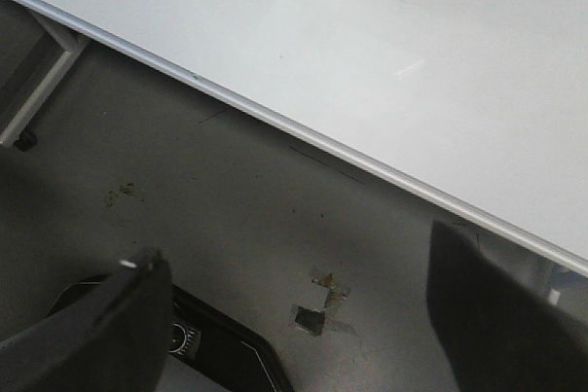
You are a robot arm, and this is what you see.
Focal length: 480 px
Does the whiteboard located at x=374, y=13 lie left or right of the jaws? Tell me briefly.
For the whiteboard located at x=374, y=13, it's right.
The whiteboard located at x=374, y=13 is how far from the camera, in centimetres? Tell me briefly.
I'd estimate 38.2 cm.
